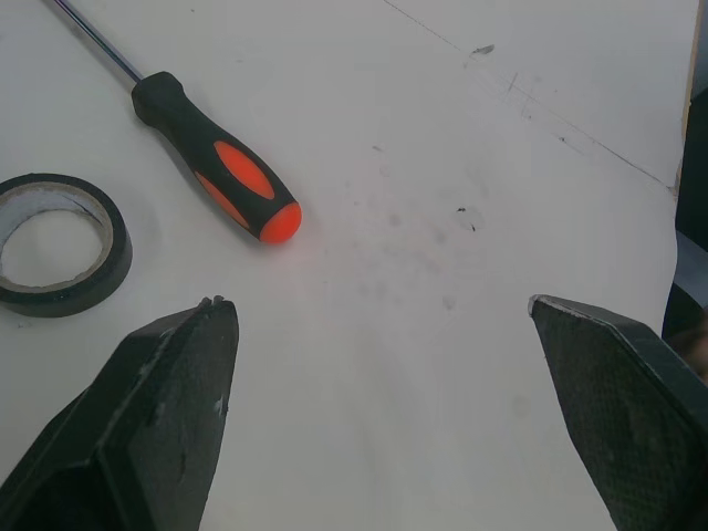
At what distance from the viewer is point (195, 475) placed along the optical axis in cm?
7.0

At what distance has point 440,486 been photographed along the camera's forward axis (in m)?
0.17

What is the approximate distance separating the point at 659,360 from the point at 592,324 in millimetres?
13

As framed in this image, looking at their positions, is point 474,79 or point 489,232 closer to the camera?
point 489,232

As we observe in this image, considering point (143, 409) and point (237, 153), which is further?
point (237, 153)

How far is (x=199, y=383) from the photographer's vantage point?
0.07m

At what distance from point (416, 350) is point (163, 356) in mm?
139

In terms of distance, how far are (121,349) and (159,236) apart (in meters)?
0.12

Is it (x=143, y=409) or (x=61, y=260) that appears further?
(x=61, y=260)

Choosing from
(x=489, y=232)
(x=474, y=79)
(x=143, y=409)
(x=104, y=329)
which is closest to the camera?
(x=143, y=409)

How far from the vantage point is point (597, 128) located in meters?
0.30

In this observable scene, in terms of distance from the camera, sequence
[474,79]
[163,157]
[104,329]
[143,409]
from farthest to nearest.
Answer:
[474,79] → [163,157] → [104,329] → [143,409]

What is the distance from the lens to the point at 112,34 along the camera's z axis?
0.20 meters

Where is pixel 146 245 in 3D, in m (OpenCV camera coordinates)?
(-0.083, -0.009, 0.172)

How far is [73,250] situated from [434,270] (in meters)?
0.15

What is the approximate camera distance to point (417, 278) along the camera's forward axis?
0.21m

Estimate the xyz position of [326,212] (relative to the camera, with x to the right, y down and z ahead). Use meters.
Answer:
(-0.013, -0.026, 0.205)

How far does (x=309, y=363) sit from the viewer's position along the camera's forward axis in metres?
0.17

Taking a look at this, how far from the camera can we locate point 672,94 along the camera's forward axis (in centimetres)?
34.5

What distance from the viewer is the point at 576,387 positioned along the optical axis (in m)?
0.08

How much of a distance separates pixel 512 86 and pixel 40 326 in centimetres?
29.4

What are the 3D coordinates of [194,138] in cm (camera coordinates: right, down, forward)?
(-6.8, -5.5, 18.2)
